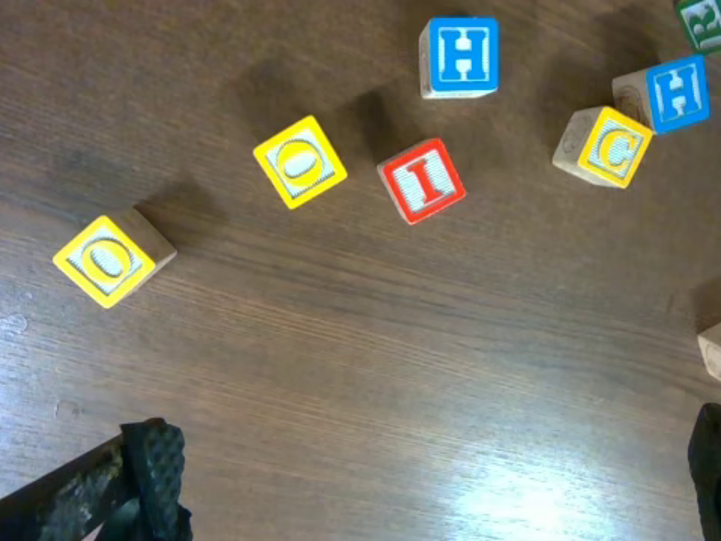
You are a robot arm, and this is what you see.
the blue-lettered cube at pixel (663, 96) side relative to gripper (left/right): right
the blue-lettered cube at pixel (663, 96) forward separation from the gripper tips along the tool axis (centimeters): 17.2
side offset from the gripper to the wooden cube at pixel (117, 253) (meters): left by 0.129
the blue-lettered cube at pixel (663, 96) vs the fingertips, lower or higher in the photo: higher
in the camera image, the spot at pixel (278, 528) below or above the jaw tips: below
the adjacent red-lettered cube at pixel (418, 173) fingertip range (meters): 0.146
